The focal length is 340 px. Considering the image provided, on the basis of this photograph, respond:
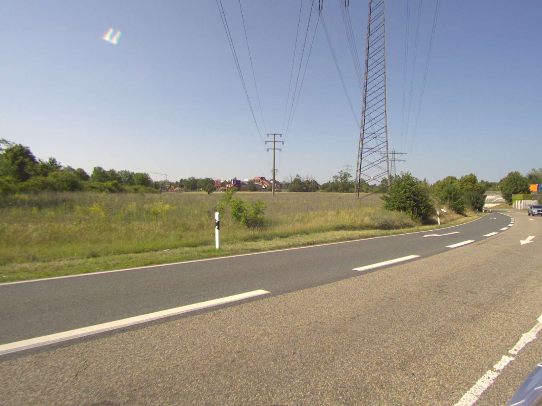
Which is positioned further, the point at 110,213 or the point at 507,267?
the point at 110,213

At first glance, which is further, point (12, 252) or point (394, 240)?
point (394, 240)

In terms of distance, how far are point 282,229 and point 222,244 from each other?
12.6 feet

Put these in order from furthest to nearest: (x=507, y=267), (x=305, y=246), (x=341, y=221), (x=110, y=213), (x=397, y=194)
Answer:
1. (x=397, y=194)
2. (x=110, y=213)
3. (x=341, y=221)
4. (x=305, y=246)
5. (x=507, y=267)

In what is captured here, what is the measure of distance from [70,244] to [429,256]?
10.7 metres

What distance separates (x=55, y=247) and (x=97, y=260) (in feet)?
7.75

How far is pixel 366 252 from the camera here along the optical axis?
397 inches

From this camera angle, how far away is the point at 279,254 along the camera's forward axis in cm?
954

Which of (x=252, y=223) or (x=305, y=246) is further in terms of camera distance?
(x=252, y=223)

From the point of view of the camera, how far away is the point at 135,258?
8707 mm

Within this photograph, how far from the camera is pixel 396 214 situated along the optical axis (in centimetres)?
2343

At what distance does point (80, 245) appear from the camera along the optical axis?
10327 millimetres

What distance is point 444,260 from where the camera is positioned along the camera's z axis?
8724mm

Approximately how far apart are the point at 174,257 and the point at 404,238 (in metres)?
9.68

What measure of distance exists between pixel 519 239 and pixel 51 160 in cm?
6431

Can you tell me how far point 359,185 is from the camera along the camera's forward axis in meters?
67.8

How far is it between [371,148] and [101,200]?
158ft

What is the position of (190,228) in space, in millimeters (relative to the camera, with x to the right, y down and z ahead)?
(-3435, 1039, 14562)

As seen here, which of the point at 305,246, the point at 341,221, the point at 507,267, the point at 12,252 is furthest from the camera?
the point at 341,221

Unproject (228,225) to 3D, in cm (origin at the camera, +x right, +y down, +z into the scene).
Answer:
(-188, 98, 1512)

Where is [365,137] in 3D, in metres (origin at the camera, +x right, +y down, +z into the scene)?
(17.56, -11.70, 61.98)

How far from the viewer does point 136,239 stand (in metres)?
11.5

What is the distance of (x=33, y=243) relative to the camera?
10.4 meters
